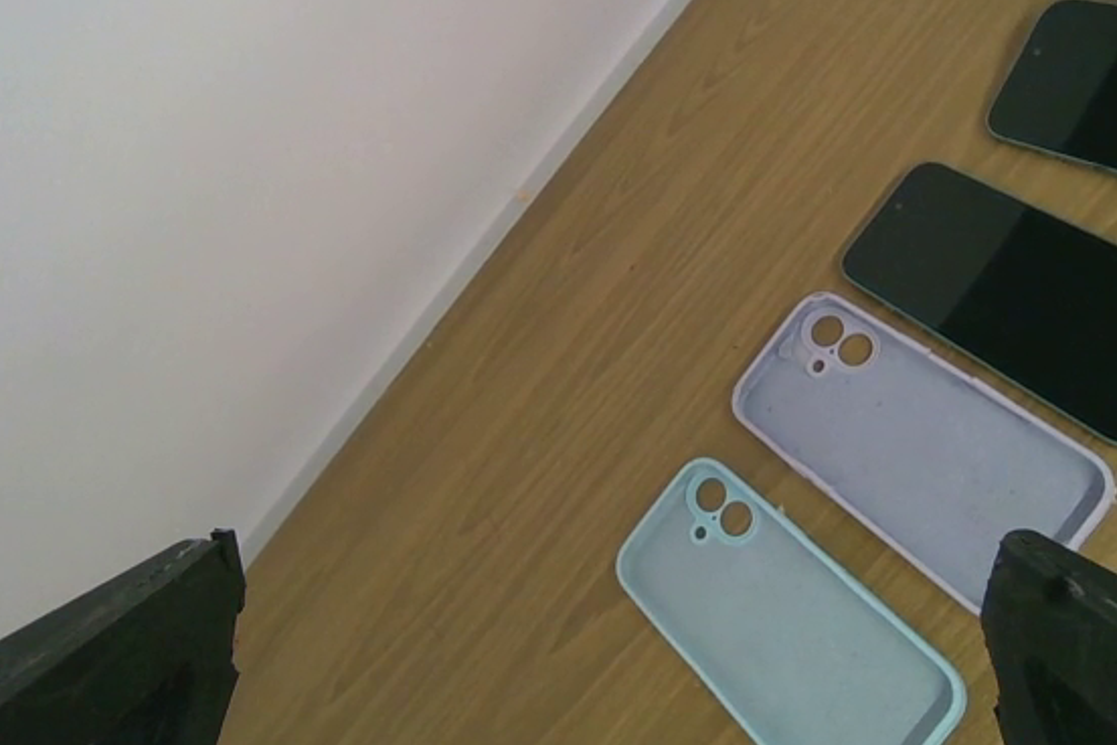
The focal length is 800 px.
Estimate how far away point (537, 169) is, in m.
0.56
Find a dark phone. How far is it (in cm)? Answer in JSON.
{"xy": [1037, 296], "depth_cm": 33.1}
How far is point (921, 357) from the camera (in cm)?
35.0
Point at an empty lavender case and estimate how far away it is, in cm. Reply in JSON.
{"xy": [921, 452], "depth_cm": 33.5}
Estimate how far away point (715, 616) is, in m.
0.36
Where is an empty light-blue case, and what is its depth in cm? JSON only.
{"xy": [786, 626], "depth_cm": 33.9}
